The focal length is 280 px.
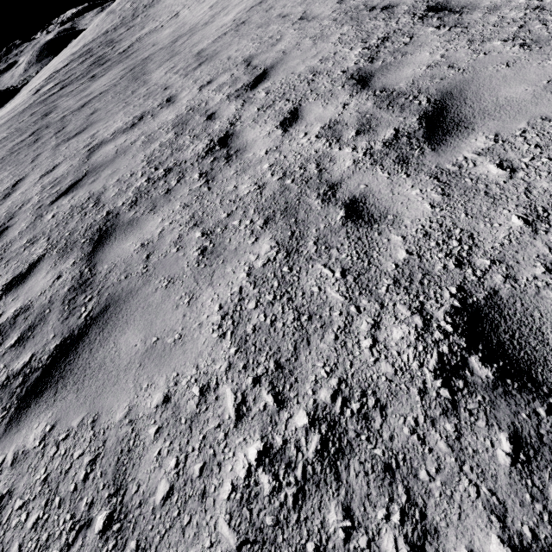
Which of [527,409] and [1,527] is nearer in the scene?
[527,409]

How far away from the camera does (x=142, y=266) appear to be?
2818mm

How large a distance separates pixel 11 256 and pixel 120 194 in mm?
1739

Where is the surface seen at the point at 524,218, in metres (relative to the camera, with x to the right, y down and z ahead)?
(1.62, -0.37, 1.80)

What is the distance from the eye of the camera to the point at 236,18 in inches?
434

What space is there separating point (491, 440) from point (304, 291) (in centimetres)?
124

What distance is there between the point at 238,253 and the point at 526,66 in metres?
3.43

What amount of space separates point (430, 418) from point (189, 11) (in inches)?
1056

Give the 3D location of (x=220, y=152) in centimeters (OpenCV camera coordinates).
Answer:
(-81, -180, 402)

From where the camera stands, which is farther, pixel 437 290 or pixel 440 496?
pixel 437 290

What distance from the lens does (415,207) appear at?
217cm

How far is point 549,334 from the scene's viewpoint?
1.38m

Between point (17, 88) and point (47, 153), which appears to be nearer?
point (47, 153)

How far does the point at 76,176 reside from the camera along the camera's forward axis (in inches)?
211

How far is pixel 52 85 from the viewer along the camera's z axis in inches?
771

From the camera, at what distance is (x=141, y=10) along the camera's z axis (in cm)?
3275

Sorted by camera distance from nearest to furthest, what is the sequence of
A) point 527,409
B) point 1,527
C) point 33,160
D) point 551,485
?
point 551,485, point 527,409, point 1,527, point 33,160

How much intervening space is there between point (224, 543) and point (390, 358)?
119 centimetres

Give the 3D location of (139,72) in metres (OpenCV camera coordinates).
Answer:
(-5.65, -8.43, 11.41)

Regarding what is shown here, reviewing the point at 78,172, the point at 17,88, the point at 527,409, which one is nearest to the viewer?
the point at 527,409

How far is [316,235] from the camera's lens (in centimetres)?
233

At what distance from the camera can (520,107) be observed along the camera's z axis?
2441mm

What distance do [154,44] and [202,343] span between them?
65.1 feet
